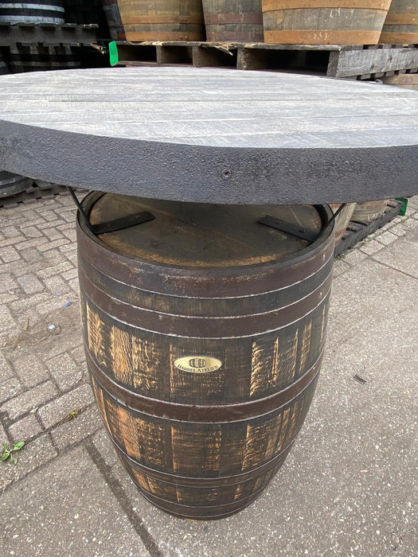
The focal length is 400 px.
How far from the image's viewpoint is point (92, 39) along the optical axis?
456 centimetres

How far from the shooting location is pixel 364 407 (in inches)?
85.7

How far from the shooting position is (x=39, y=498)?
5.58 feet

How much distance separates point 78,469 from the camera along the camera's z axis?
1.82m

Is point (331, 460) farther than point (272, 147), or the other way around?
point (331, 460)

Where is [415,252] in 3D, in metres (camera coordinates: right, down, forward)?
(1.94, -0.24, 3.74)

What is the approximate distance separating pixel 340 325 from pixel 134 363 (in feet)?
6.47

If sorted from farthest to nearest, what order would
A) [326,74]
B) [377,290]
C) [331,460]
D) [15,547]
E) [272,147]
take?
[377,290], [326,74], [331,460], [15,547], [272,147]

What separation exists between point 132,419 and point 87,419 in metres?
0.89

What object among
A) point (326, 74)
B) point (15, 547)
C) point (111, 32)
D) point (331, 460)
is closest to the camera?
point (15, 547)

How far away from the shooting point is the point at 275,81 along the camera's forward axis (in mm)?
1674

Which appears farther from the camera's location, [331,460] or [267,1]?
[267,1]

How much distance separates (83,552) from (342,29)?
319 centimetres

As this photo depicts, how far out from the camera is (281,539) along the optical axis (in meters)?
1.59

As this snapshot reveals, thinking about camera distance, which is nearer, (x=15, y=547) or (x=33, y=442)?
(x=15, y=547)

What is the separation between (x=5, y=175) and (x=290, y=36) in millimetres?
3007

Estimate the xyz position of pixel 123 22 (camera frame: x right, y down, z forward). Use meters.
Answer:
(-0.80, -2.41, 3.74)

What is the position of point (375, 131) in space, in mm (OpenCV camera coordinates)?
(351, -310, 840)

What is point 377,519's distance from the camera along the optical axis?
1.66 metres

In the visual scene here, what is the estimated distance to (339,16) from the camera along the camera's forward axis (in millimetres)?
2557

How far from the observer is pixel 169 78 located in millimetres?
1649

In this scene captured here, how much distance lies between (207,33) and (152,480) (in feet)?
11.1

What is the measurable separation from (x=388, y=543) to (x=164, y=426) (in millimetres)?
1093
